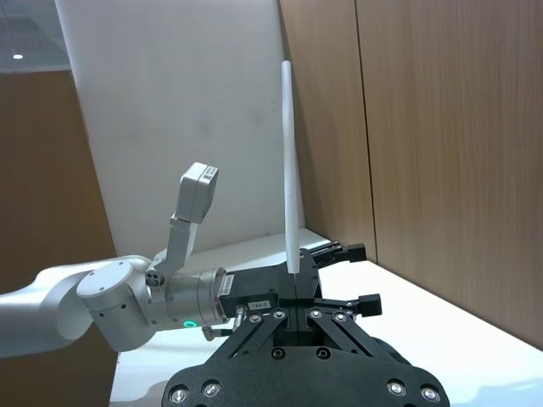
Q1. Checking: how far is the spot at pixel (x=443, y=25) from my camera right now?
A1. 44.0 cm

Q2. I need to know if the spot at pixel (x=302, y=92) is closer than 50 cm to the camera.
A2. nope

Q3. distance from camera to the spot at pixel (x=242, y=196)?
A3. 98.8 cm

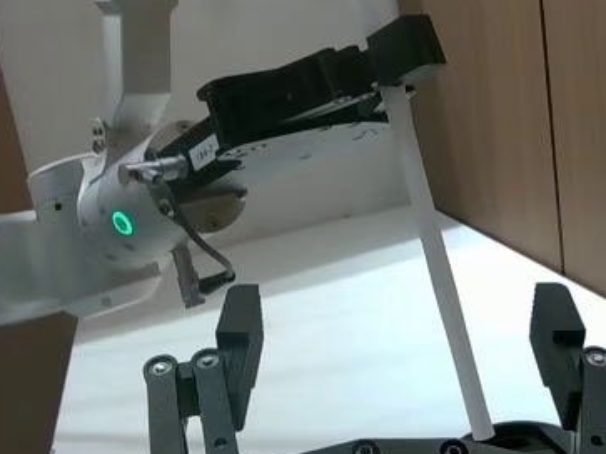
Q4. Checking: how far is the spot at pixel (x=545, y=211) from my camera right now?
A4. 70.4 cm

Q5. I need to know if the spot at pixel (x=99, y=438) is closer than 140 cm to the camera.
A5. yep

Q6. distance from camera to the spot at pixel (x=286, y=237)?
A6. 101.0 cm

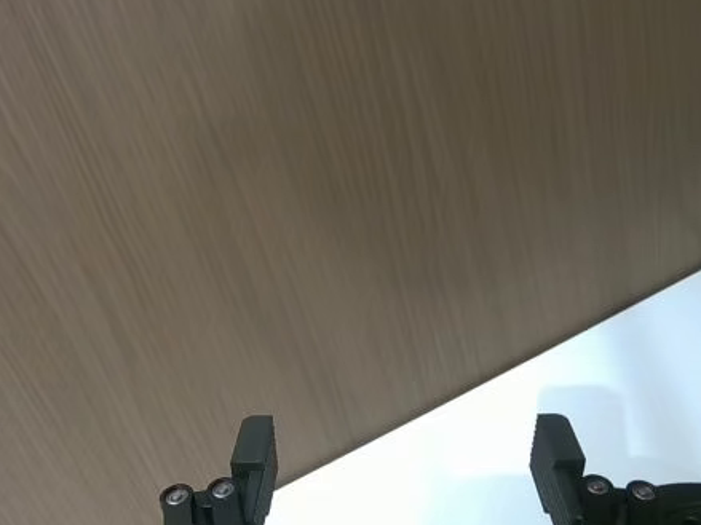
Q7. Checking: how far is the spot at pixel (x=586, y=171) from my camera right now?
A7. 44.9 cm

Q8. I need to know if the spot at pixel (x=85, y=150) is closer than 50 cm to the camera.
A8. yep

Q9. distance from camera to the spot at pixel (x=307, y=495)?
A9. 39.7 cm

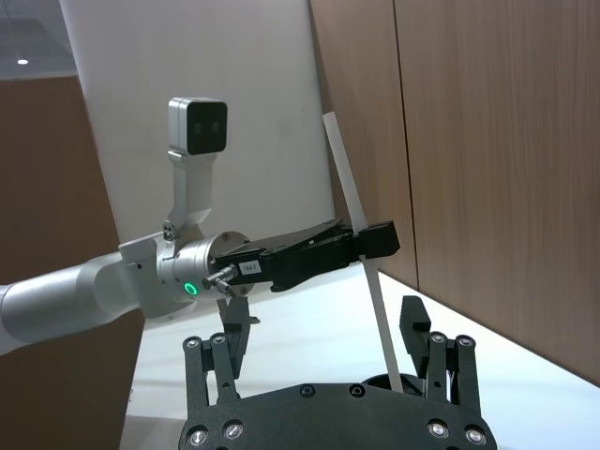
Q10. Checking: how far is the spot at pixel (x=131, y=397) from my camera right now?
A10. 50.9 cm

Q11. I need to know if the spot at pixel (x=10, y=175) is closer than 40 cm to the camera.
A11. nope

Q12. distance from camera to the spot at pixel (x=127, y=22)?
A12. 78.3 cm

